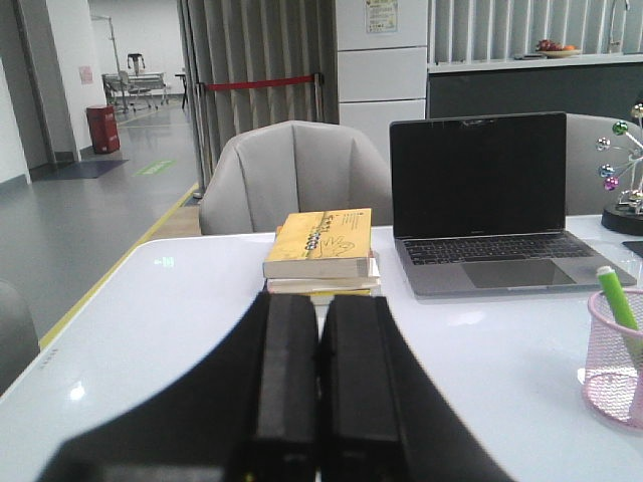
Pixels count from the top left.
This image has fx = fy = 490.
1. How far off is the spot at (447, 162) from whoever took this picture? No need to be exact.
approx. 850 millimeters
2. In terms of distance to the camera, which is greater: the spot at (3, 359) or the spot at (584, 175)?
the spot at (584, 175)
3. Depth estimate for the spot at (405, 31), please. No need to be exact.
approx. 3197 millimeters
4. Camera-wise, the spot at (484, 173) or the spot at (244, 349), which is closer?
the spot at (244, 349)
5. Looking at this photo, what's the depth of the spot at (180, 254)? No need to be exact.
approx. 884 millimeters
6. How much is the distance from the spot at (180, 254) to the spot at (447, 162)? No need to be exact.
approx. 498 millimeters
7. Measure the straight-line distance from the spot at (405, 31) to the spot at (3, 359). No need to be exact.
approx. 3021 millimeters
